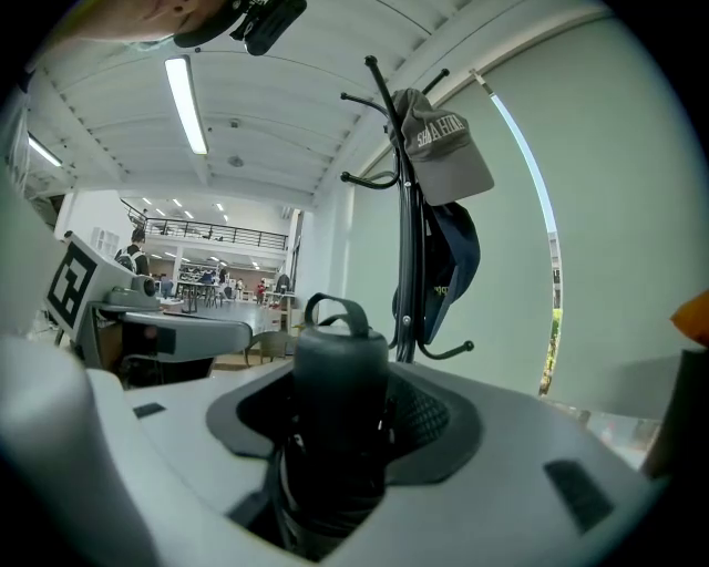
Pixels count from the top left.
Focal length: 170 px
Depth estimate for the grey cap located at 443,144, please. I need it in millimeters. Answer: around 183 mm
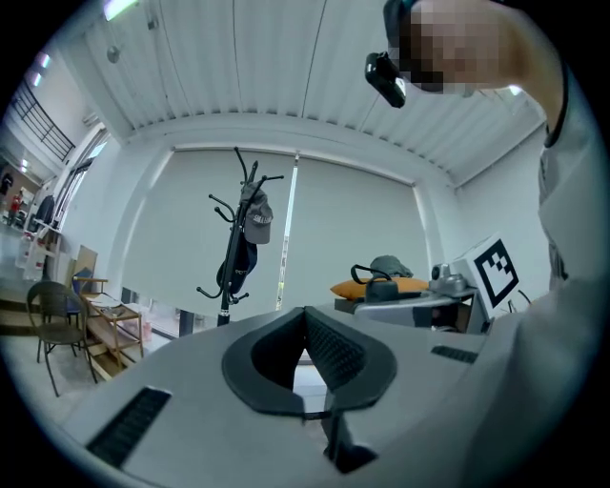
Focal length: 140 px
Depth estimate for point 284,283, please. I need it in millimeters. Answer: around 1158 mm
